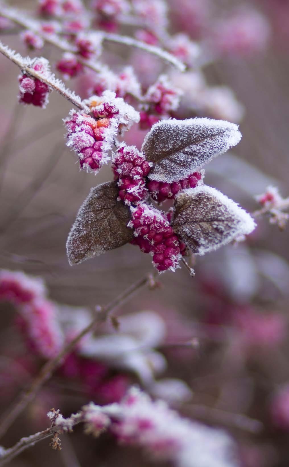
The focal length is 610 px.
> What's the end-to-end length of the pink berry cluster at (98, 128)?
22 mm.
> Edge to edge, how wide is the pink berry cluster at (98, 128)?
14 mm.
> At what distance from the camera does the pink berry cluster at (98, 128) appear?
167 mm.
